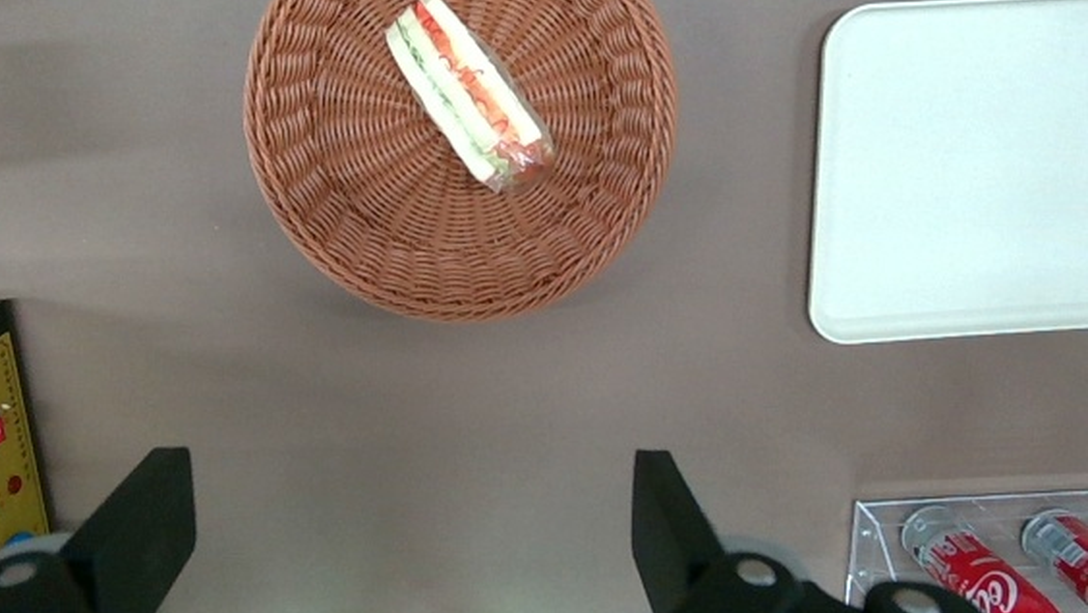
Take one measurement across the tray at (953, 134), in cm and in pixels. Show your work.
Real size: about 26.6 cm
Opposite edges: (948, 0), (948, 335)
Apparent size = 335 - 0 = 335 px
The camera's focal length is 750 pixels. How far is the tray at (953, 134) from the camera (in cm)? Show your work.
Depth = focal length * real size / apparent size = 750 * 26.6 / 335 = 59.6 cm
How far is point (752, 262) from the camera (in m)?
0.595
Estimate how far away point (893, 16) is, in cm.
54.8
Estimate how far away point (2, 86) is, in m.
0.551
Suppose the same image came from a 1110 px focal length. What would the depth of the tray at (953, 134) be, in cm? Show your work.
Depth = focal length * real size / apparent size = 1110 * 26.6 / 335 = 88.1 cm
